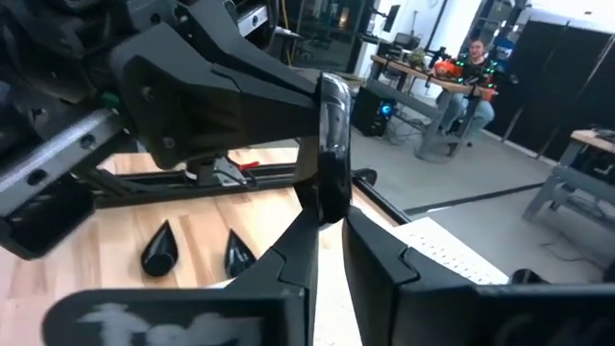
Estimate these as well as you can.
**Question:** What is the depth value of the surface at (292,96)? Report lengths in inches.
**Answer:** Somewhere near 4.8 inches.

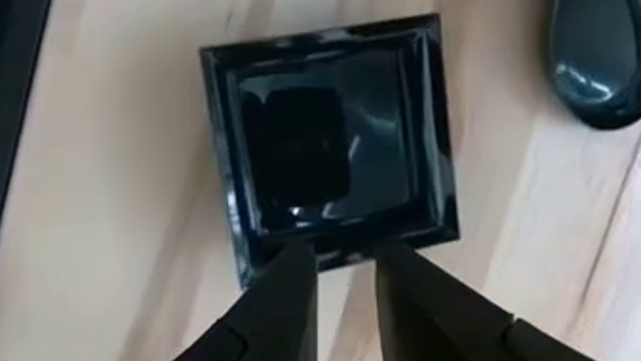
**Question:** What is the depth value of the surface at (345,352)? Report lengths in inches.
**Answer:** Somewhere near 7.4 inches.

